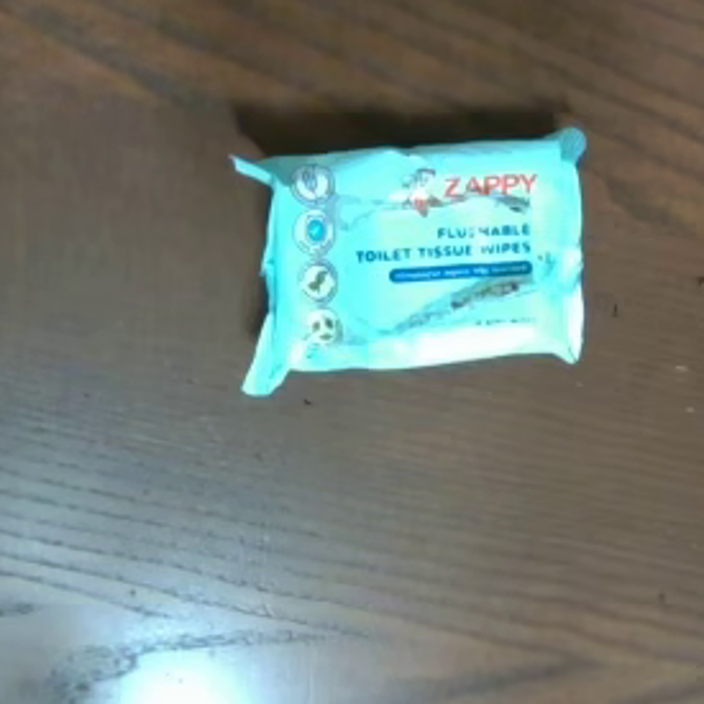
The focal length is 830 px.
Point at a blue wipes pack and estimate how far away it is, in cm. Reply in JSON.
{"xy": [423, 264], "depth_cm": 27.5}
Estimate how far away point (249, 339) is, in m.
0.30
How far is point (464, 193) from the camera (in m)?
0.27
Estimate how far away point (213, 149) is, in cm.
28.4
